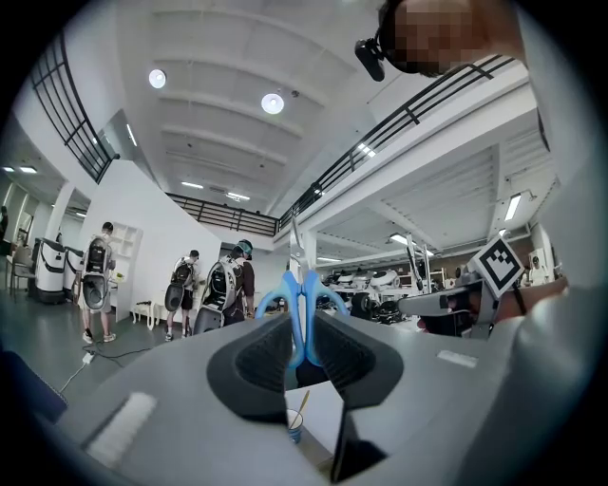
### Along the optical axis, what's the offset from pixel 307,109 to pixel 348,144 (m)?
1.04

### Estimate how far from the lens pixel 351,235 is. I need it in m.
4.09

### What's the range from the camera to pixel 368,168 (m)?
1.73

### How far does pixel 176,196 lie from the point of view of this shot (m)?
3.87

### the camera and pixel 254,186 less than 9 meters apart?
yes

### Say whether pixel 241,308 is located less than 0.9 meters from the camera that shot this.
no

### In the actual world, pixel 351,235 is how far from pixel 348,144 (m)?
3.60

